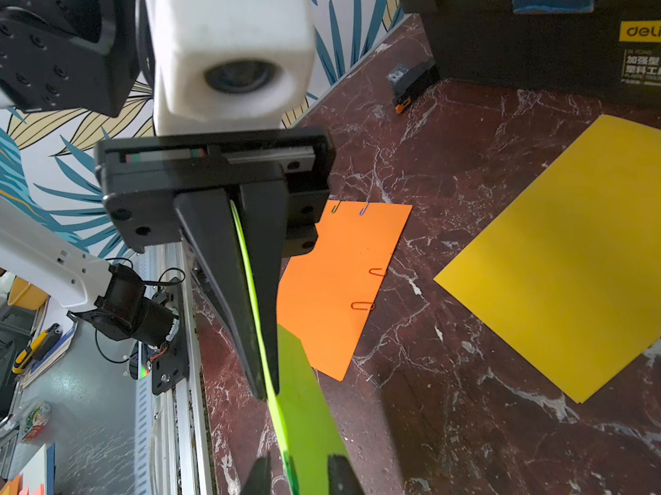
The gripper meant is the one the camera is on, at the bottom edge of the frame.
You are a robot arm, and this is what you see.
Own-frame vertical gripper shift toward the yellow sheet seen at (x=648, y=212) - Up.
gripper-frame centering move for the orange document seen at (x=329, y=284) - 3.8cm right / 10.0cm down.
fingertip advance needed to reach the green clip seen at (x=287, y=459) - 1.1cm.
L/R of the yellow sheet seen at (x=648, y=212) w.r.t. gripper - Right.
